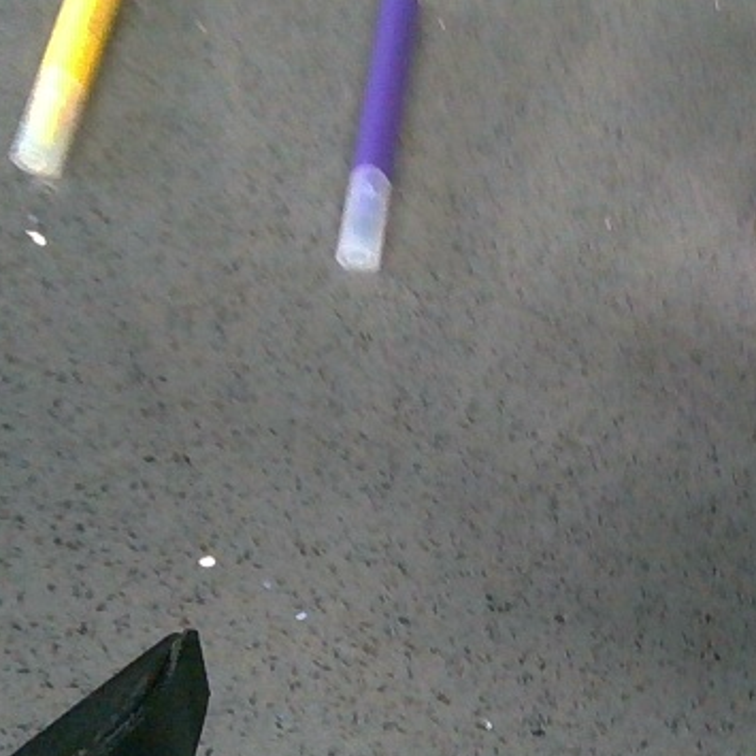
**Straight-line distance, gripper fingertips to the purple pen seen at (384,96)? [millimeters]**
roughly 286 mm

